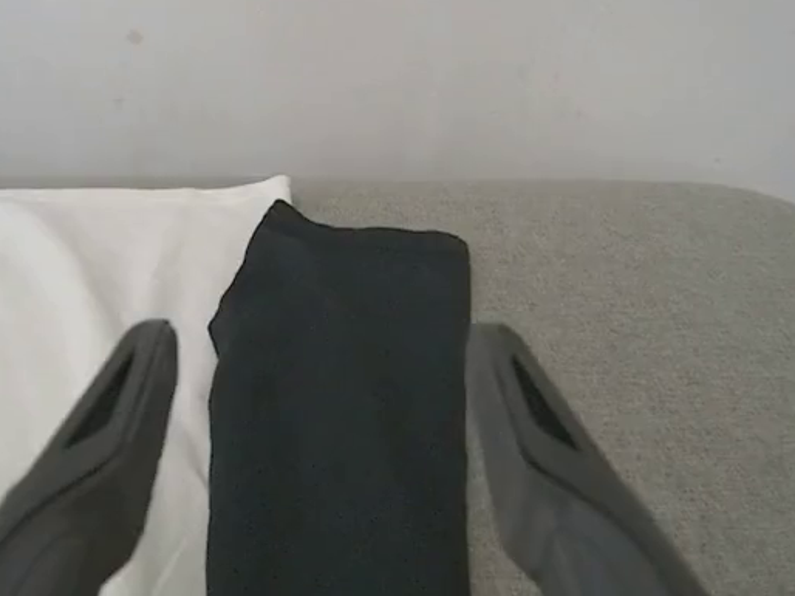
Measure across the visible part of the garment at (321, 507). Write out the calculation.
Real size ≈ 8.0 cm
Edges: (211, 502), (464, 515)
Size in the image = sqrt((464 - 211)^2 + (515 - 502)^2) = 253 px
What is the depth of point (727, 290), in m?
0.37
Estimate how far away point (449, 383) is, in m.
0.29
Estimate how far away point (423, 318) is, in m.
0.32
